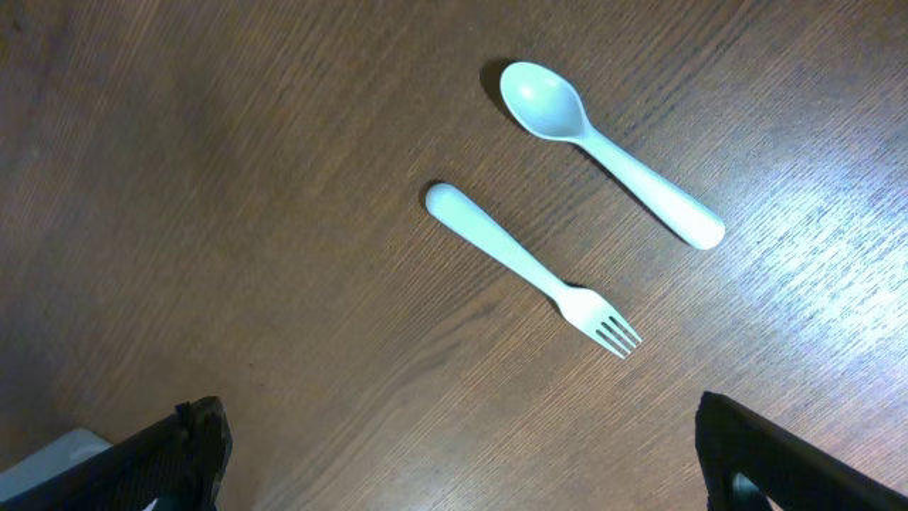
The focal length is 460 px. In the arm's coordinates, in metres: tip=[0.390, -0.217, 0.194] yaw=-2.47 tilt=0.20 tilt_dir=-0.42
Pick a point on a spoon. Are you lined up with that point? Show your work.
Spoon: at (541, 97)
Where the gripper would land: (482, 232)
Offset right in the image ≈ 0.032 m
Offset up in the image ≈ 0.079 m
Image right, in the arm's axes = (cos(yaw), sin(yaw)) = (cos(-2.47), sin(-2.47)) = (-0.783, -0.622)
Image up, in the arm's axes = (-sin(yaw), cos(yaw)) = (0.622, -0.783)
Move = offset right · image right + offset up · image up = 0.032 · (-0.783, -0.622) + 0.079 · (0.622, -0.783) = (0.024, -0.082) m
Target = tip + move = (0.390, -0.217) + (0.024, -0.082) = (0.414, -0.299) m
Distance to move = √(0.024² + (-0.082)²) = 0.085 m
Lined up (within 0.02 m)? 0.085 ≥ 0.02, so no
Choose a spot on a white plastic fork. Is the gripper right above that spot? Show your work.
White plastic fork: at (585, 307)
Where the gripper would land: (482, 232)
Offset right in the image ≈ 0.066 m
Offset up in the image ≈ -0.047 m
Image right, in the arm's axes = (cos(yaw), sin(yaw)) = (cos(-2.47), sin(-2.47)) = (-0.783, -0.622)
Image up, in the arm's axes = (-sin(yaw), cos(yaw)) = (0.622, -0.783)
Move = offset right · image right + offset up · image up = 0.066 · (-0.783, -0.622) + (-0.047) · (0.622, -0.783) = (-0.081, -0.004) m
Target = tip + move = (0.390, -0.217) + (-0.081, -0.004) = (0.309, -0.221) m
Distance to move = √((-0.081)² + (-0.004)²) = 0.081 m
Lined up (within 0.02 m)? 0.081 ≥ 0.02, so no
